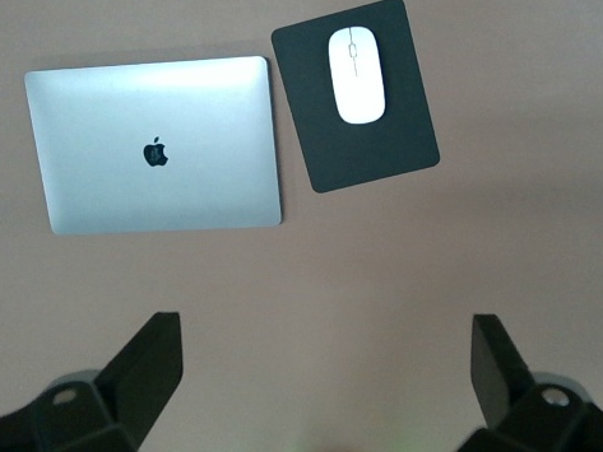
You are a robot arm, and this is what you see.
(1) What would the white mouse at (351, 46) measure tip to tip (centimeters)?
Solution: Estimated 11.3 centimetres.
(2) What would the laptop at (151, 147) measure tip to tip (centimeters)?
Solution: Estimated 30.3 centimetres.
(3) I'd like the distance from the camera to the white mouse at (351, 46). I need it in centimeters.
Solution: Close to 57.2 centimetres.
